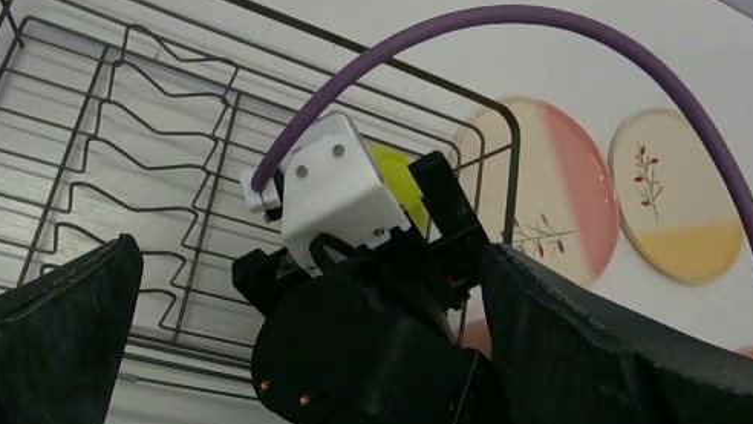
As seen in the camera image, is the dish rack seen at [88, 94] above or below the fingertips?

above

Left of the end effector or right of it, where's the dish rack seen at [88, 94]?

left

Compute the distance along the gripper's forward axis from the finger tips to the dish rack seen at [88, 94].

approximately 26.6 centimetres

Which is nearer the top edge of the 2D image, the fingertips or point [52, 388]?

the fingertips

